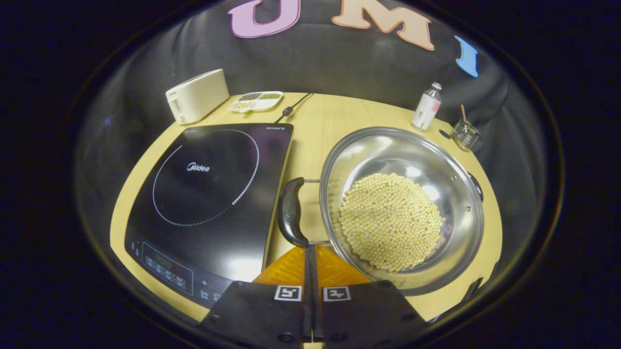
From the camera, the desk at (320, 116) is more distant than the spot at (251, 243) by 26 cm.
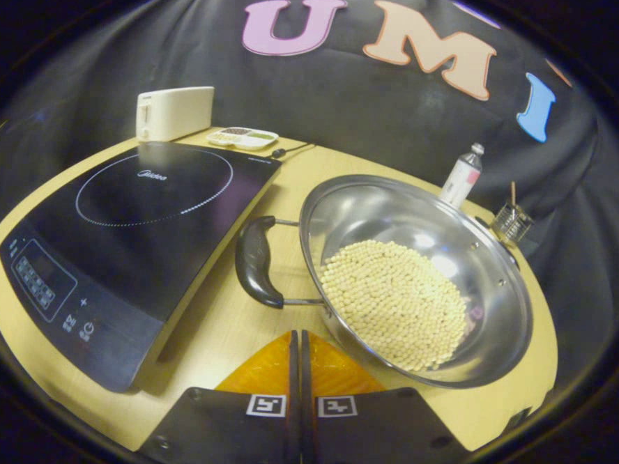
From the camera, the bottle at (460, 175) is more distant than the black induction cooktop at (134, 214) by 26 cm.
